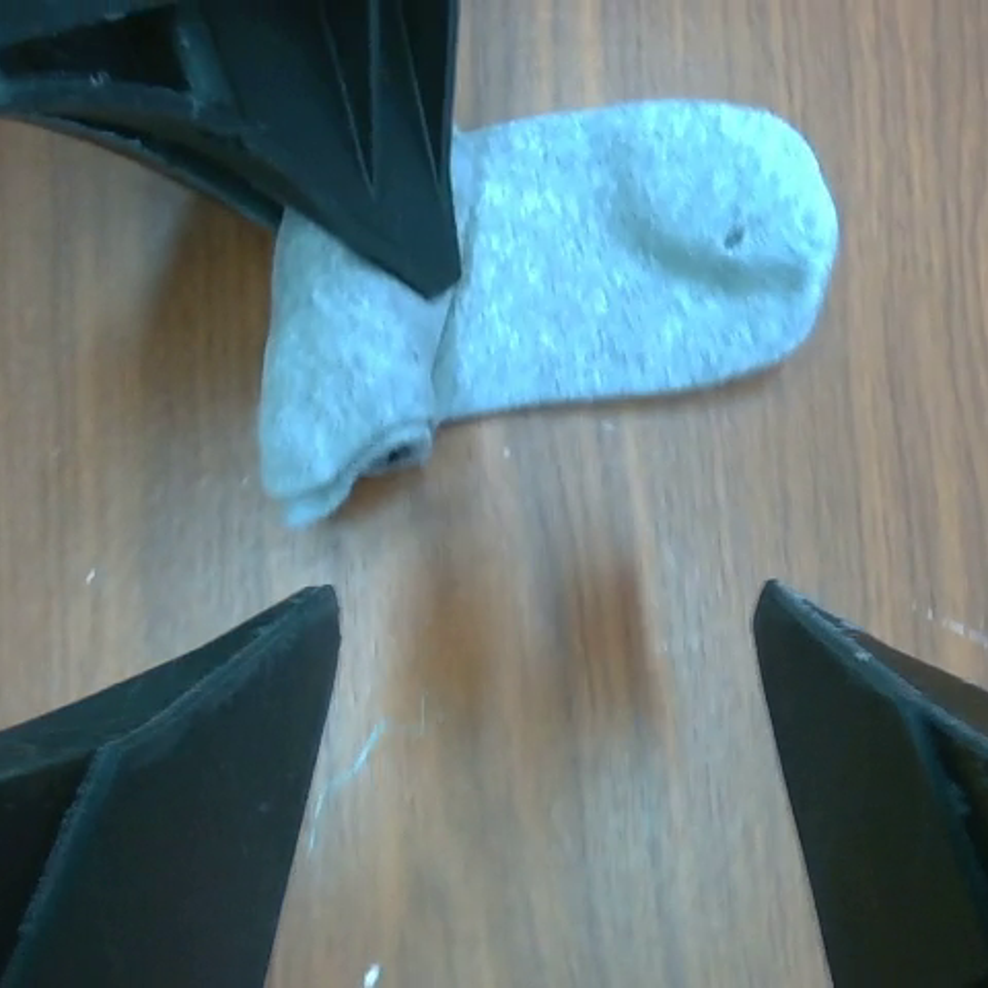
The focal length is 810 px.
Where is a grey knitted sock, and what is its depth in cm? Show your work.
Location: (651, 241)
Opposite edges: (264, 368), (822, 180)
Span in pixels = √((822 - 264)² + (368 - 180)²) = 589 px
Physical span ≈ 14.6 cm
Distance from the camera = focal length × physical span / span in pixels = 810 × 14.6 / 589 = 20.1 cm
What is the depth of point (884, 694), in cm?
9.5
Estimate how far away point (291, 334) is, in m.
0.184
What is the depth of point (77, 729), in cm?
8.2
